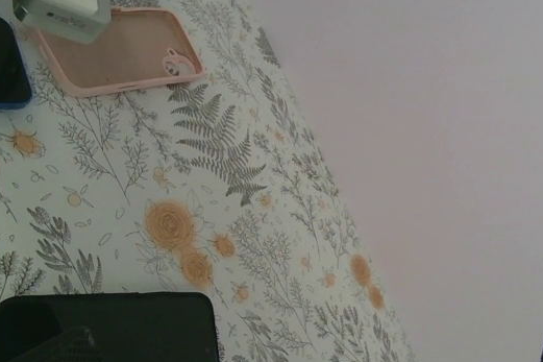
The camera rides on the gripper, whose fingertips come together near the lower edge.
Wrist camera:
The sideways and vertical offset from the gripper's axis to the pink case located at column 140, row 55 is 17 cm left and 1 cm up.
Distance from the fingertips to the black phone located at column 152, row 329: 26 cm.
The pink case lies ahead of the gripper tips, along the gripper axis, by 34 cm.
